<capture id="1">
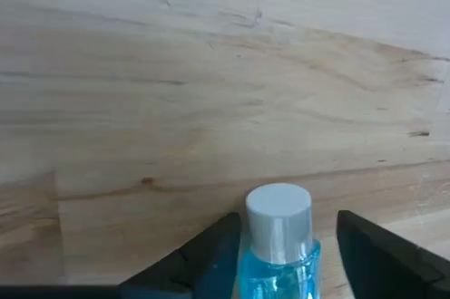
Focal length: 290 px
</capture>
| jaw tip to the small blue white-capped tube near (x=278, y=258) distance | 1.7 cm |
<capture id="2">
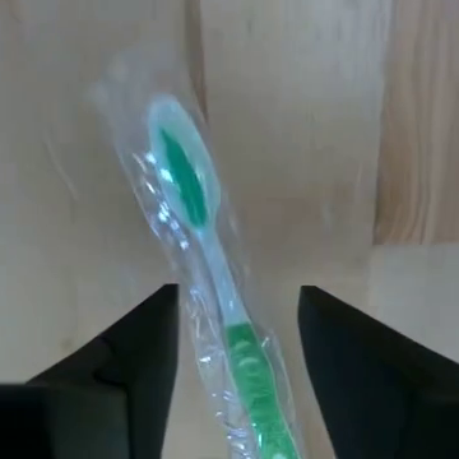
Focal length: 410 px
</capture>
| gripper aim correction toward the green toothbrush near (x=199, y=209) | 1.1 cm to the left, then 2.2 cm up |
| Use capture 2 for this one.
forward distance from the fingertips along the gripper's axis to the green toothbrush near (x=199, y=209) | 0.9 cm |
